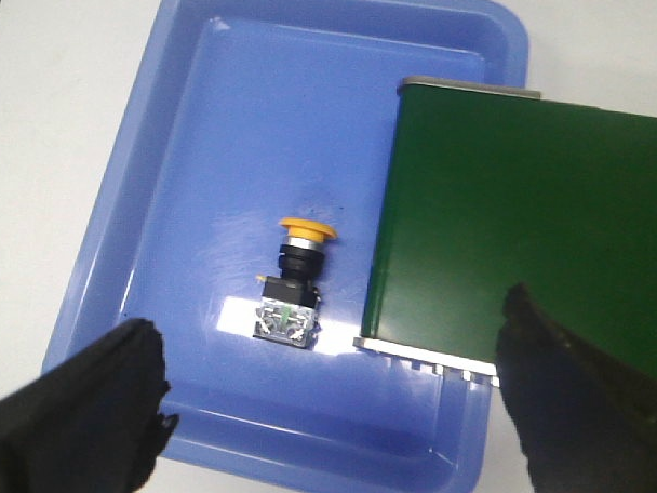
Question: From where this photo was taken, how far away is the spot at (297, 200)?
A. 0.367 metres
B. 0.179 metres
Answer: A

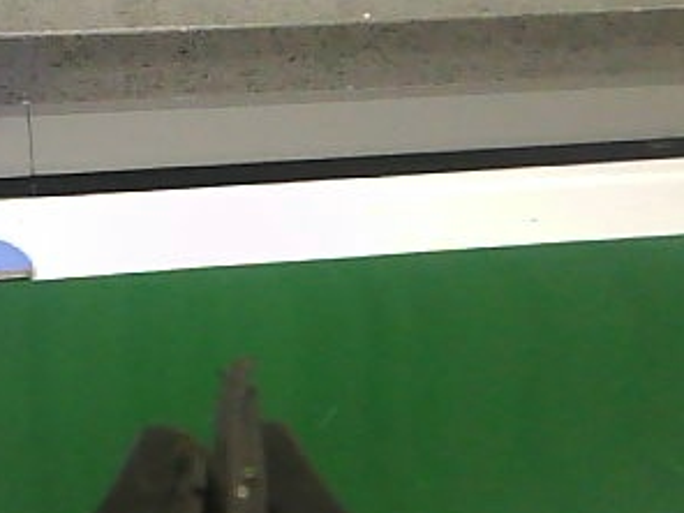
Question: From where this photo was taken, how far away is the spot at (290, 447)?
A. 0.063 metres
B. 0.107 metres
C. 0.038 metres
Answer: B

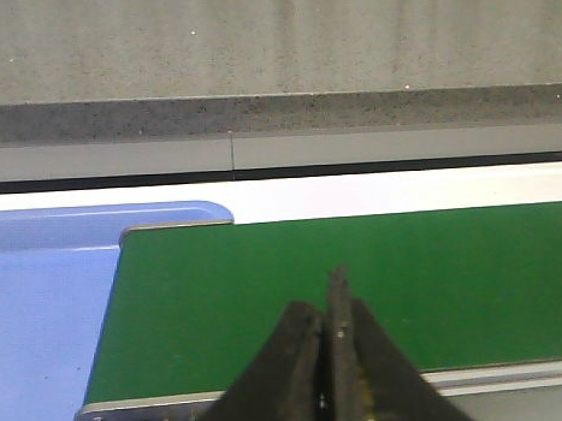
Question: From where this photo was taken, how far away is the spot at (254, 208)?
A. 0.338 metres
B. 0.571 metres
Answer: B

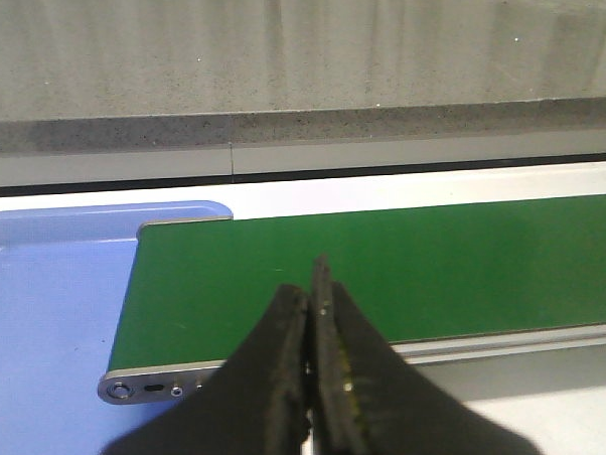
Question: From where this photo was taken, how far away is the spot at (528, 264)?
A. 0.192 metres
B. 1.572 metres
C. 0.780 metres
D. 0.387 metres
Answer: D

